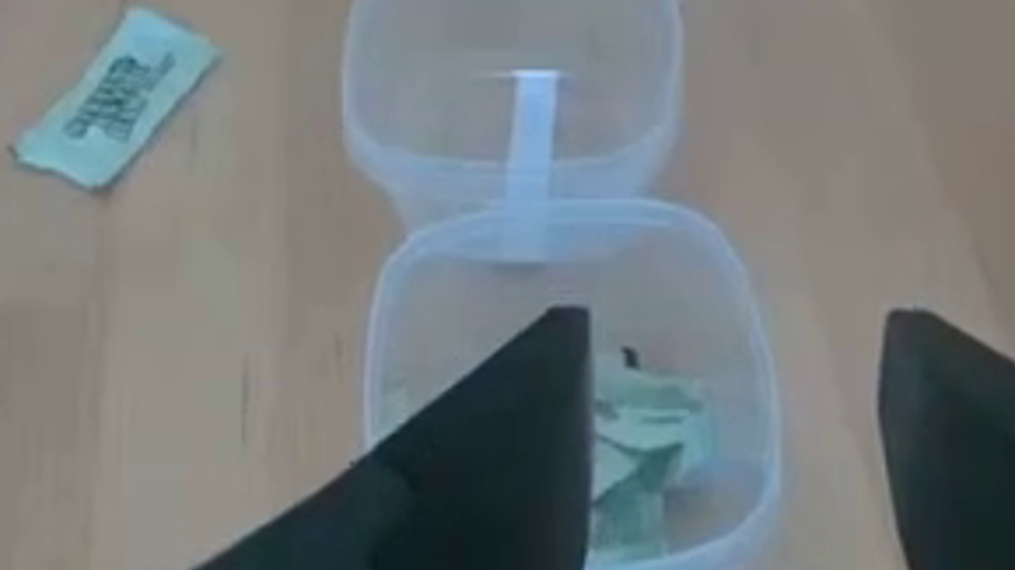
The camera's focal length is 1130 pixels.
(1) What is the maximum extent of the pale green packet @ (92, 131)? In millimetres, please. Answer in JSON.
Solution: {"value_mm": 62}
(2) How far off is the pale green packet @ (92, 131) from whoever took this picture? In millimetres, please. Answer in JSON.
Solution: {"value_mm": 339}
